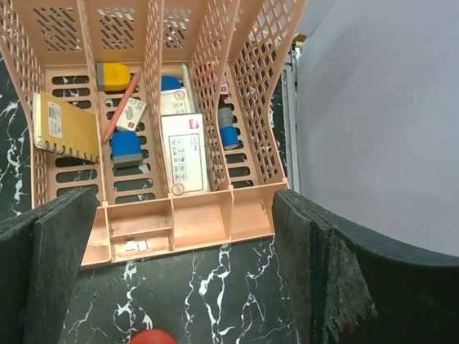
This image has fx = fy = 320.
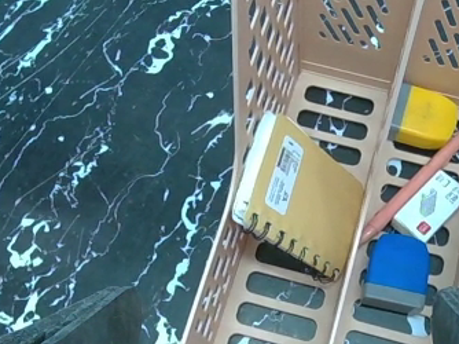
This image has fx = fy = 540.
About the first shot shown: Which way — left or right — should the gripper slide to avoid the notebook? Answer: Right
